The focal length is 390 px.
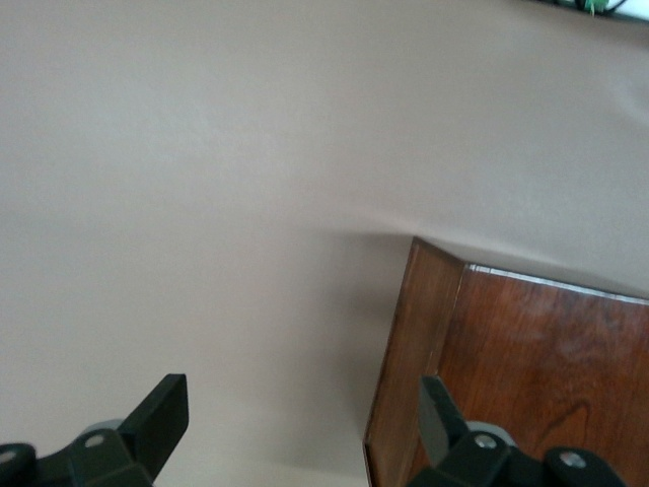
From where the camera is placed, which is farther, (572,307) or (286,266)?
(286,266)

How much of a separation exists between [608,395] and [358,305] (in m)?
0.32

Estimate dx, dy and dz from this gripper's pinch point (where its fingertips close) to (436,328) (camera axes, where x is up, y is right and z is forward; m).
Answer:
(-0.023, 0.125, 0.251)

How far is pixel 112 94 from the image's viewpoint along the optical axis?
55.1 centimetres

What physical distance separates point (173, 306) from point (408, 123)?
0.44 metres

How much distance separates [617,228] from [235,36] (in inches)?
24.68

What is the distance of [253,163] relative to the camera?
1.865ft

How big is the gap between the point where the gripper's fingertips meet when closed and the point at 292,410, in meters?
0.51

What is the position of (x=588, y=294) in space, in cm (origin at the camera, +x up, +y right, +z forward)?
(-4.6, 25.6, 38.2)

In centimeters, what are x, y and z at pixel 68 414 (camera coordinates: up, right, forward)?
(-26.7, -41.5, 62.3)

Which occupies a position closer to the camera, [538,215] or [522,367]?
[522,367]

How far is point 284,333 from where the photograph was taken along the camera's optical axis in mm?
608

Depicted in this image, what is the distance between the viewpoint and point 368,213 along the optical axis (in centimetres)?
58.2

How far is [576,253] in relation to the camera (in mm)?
595

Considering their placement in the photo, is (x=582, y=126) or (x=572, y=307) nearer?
(x=572, y=307)

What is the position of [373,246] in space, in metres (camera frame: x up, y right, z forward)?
(0.003, 0.069, 0.589)

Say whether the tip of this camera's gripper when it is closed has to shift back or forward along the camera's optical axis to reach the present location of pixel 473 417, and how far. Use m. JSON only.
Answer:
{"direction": "forward", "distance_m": 0.234}

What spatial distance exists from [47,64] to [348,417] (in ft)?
2.24

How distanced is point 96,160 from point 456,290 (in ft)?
1.72

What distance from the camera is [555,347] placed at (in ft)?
1.28

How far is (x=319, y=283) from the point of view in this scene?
59.7 centimetres

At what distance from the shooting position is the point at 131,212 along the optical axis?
577mm

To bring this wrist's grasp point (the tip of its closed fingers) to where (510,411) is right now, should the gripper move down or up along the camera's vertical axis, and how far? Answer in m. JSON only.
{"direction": "down", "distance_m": 0.105}

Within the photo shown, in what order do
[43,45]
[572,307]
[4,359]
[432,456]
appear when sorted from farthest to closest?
1. [4,359]
2. [43,45]
3. [572,307]
4. [432,456]

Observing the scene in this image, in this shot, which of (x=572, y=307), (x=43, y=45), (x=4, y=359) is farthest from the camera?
(x=4, y=359)

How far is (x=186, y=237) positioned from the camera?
583 mm

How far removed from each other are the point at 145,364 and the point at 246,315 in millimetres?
181
